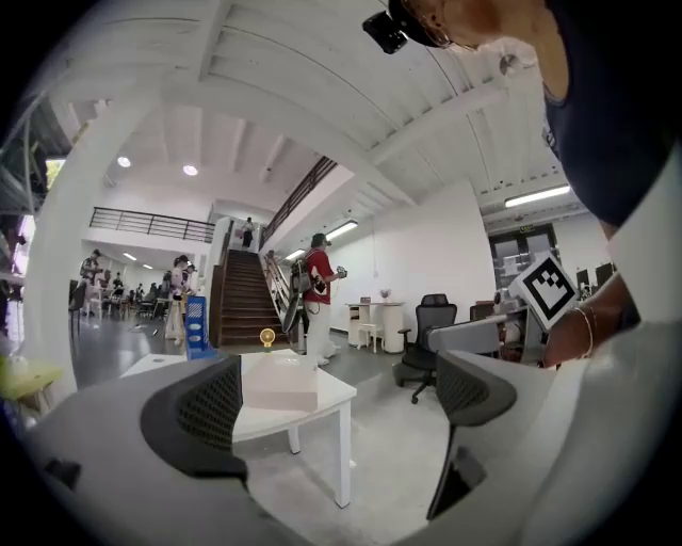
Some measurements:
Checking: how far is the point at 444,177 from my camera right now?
2.066 meters, roughly.
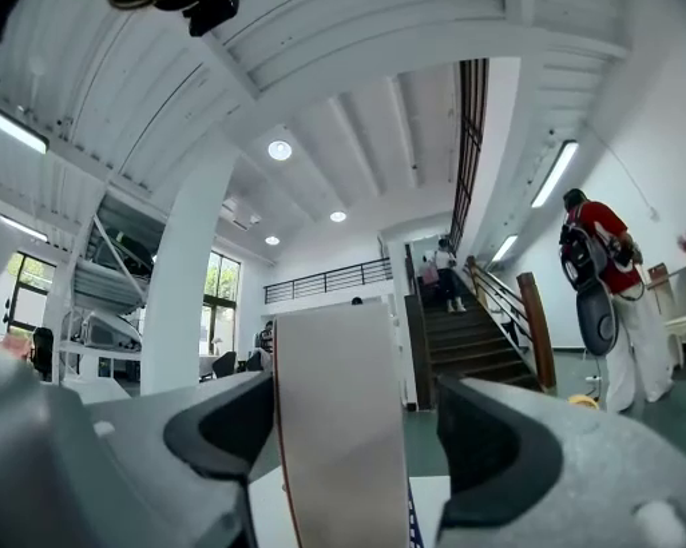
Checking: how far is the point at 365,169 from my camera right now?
6.416 meters, roughly.
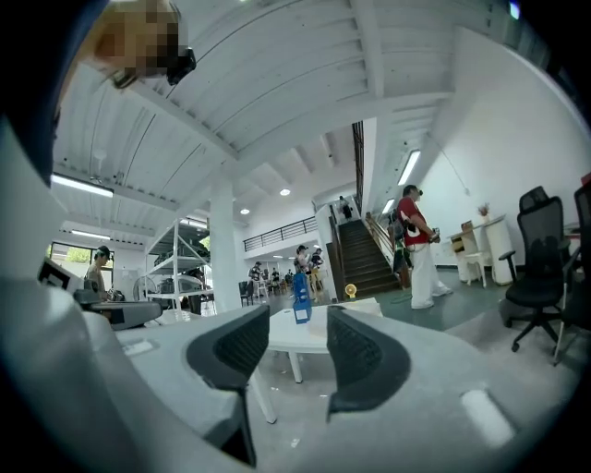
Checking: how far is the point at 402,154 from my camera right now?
2.297 meters, roughly.
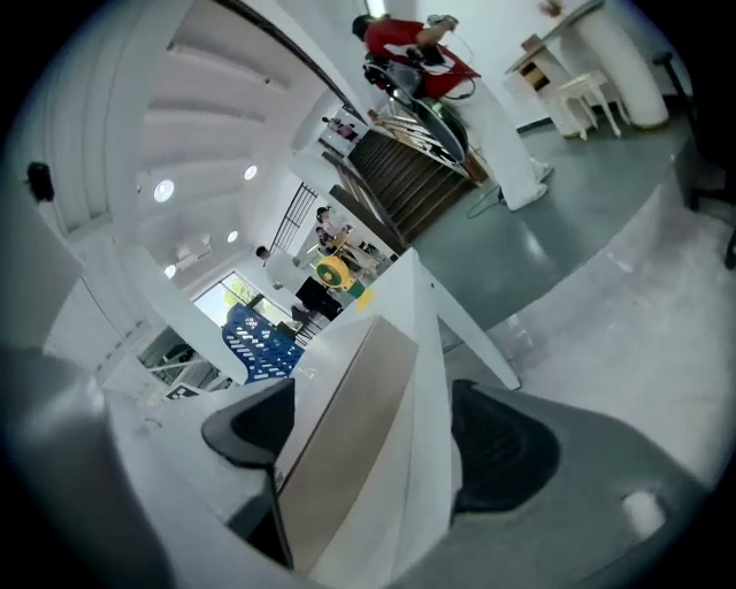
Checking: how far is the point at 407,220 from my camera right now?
2.505 meters, roughly.
